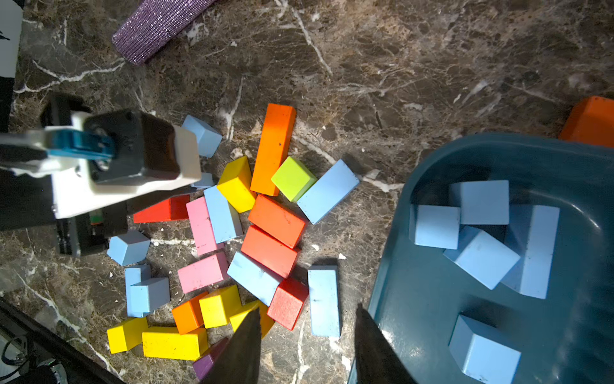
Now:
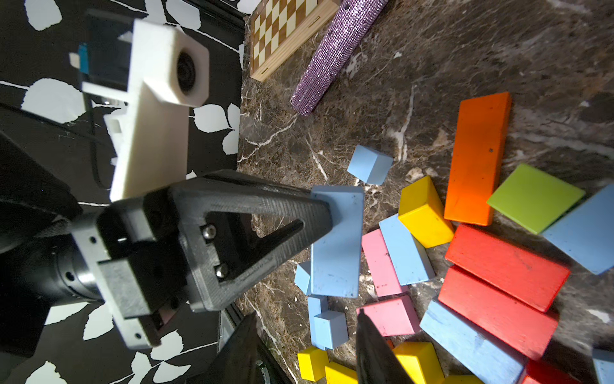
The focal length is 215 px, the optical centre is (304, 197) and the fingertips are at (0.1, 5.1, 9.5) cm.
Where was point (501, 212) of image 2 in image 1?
[277, 186]
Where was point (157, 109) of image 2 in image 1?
out of view
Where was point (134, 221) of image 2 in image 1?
out of view
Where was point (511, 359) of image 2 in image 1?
[275, 280]
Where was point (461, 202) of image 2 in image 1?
[260, 178]
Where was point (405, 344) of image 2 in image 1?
[217, 290]
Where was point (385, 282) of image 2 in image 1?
[204, 242]
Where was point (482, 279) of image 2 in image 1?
[266, 232]
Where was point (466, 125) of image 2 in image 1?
[269, 123]
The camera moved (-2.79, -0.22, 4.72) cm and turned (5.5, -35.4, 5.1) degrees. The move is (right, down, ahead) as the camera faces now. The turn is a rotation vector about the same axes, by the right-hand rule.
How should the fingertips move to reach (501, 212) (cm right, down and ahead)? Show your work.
Match in image 1: (277, 186)
Lens distortion: small
Without the rotation = (277, 186) rotated by (-5.5, 35.4, -5.1) degrees = (419, 203)
Parallax in x = 419 - 501 = -82 px
Pixels from centre = 419 - 304 = 115 px
Depth = (focal length * move right - pixels from centre * move ahead) / parallax = (215 * (-2.79) - 115 * 4.72) / (-82) = (-599.85 - 542.8) / (-82) = -1142.65 / (-82) = 13.9 cm
Right of the camera = (x - centre x) * depth / focal length = (501 - 304) * 13.9 / 215 = 12.7 cm
Down from the camera = (y - centre y) * depth / focal length = (212 - 197) * 13.9 / 215 = 1.0 cm
From the fingertips = (right, down, depth) - fingertips = (12.7, 1.0, 13.9) - (0.1, 5.1, 9.5) = (12.6, -4.1, 4.4) cm
Would closing now pinch that exact spot? no
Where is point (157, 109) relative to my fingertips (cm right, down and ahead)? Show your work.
Match in image 1: out of view, so can't triangulate
Depth by eye ≈ 9.6 cm
Right of the camera ≈ -6.5 cm
Down from the camera ≈ -3.6 cm
From the fingertips = (right, down, depth) - fingertips = (-6.5, -3.6, 9.6) - (0.1, 5.1, 9.5) = (-6.6, -8.7, 0.1) cm
Would closing now pinch that exact spot? no
